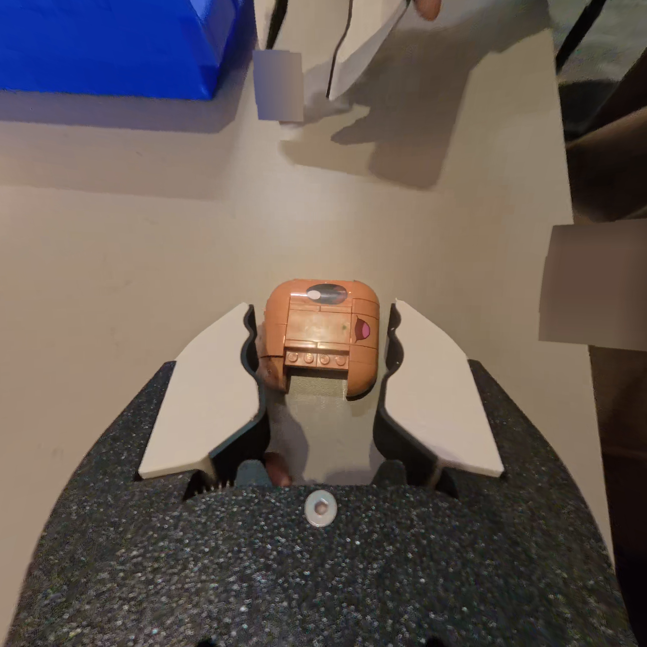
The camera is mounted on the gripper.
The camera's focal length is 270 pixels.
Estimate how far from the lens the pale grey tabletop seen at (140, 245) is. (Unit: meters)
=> around 0.179 m
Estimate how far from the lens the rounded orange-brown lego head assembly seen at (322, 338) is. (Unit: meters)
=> around 0.133 m
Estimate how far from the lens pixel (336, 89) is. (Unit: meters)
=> around 0.167 m
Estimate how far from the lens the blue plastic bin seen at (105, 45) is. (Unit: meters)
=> around 0.180 m
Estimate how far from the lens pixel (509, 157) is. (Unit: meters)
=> around 0.186 m
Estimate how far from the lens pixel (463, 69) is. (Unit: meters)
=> around 0.211 m
